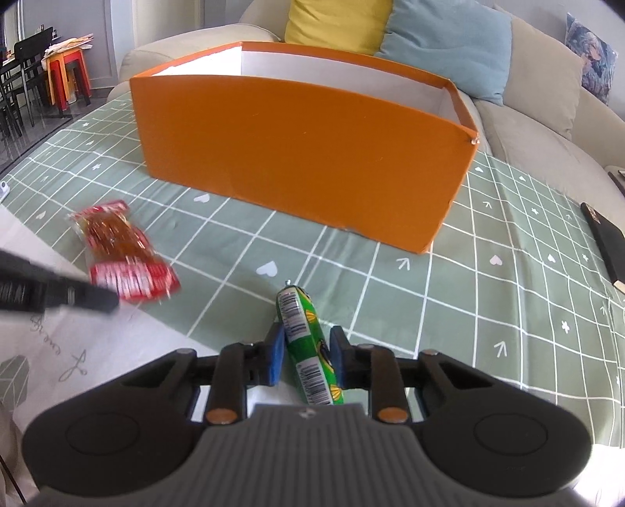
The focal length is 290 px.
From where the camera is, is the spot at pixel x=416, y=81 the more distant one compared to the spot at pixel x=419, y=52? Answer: Nope
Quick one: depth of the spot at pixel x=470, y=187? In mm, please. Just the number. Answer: 327
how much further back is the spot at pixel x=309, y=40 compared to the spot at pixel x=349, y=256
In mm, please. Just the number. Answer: 595
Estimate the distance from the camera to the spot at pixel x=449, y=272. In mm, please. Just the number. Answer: 228
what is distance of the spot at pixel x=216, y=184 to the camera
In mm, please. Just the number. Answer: 255
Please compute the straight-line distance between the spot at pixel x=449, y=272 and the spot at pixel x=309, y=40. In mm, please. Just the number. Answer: 1010
